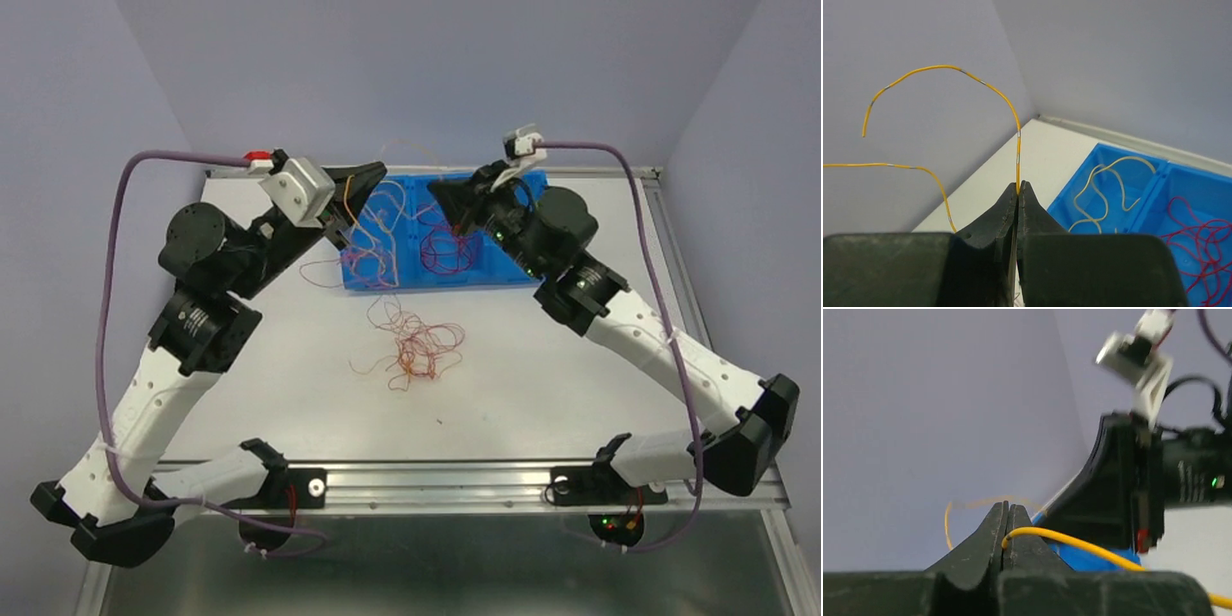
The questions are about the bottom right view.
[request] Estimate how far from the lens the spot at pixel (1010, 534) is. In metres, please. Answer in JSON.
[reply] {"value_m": 0.103}
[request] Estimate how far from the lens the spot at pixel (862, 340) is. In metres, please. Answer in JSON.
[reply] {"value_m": 0.573}
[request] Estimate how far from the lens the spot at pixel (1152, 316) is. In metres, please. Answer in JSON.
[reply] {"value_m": 0.221}
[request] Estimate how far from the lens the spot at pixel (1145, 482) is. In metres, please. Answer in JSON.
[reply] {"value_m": 0.242}
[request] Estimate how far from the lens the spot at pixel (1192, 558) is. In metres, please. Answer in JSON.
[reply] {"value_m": 0.708}
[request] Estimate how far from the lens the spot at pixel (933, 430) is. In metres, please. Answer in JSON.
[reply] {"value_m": 0.703}
